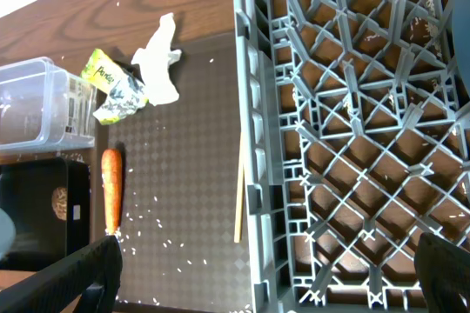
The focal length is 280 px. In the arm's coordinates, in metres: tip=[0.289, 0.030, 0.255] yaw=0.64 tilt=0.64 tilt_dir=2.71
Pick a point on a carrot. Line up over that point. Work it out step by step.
Carrot: at (110, 156)
Going straight down, the gripper lands at: (345, 210)
Gap right in the image ≈ -0.357 m
Gap up in the image ≈ 0.074 m
Image right, in the arm's axes = (cos(yaw), sin(yaw)) = (cos(0.64), sin(0.64)) = (0.802, 0.597)
Image up, in the arm's axes = (-sin(yaw), cos(yaw)) = (-0.597, 0.802)
Move = gap right * image right + gap up * image up = -0.357 * (0.802, 0.597) + 0.074 * (-0.597, 0.802) = (-0.330, -0.154) m
New position = tip + move = (0.289, 0.030) + (-0.330, -0.154) = (-0.041, -0.124) m
Length of the move = sqrt((-0.330)^2 + (-0.154)^2) = 0.364 m
Lined up before moving (within 0.02 m)? 0.364 >= 0.02, so no
